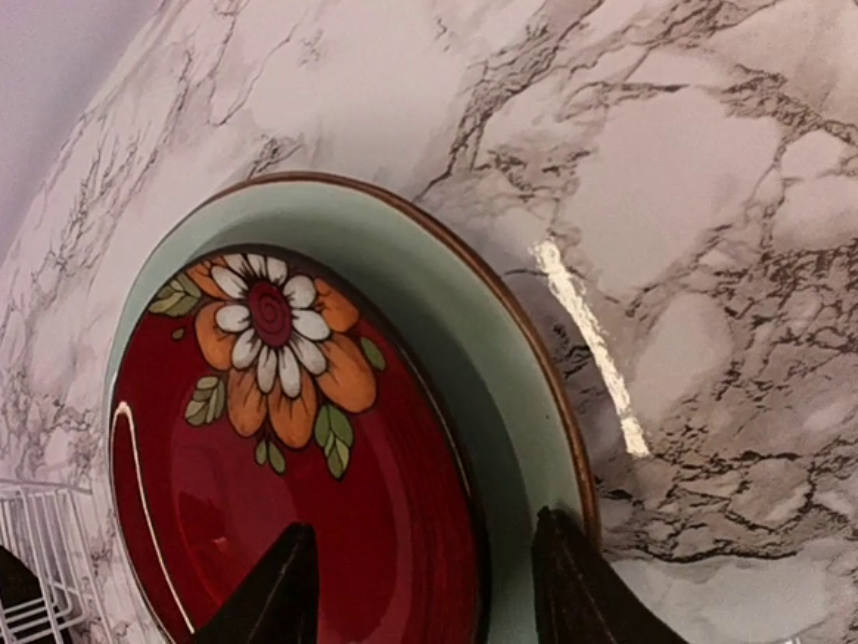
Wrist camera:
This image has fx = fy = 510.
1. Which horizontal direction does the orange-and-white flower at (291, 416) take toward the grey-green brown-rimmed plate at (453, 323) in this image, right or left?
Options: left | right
right
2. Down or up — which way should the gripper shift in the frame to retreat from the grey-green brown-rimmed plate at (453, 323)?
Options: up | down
down
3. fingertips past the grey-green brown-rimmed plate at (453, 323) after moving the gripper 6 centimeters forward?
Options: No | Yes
Yes
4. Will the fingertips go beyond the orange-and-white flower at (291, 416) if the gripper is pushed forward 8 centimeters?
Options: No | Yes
Yes
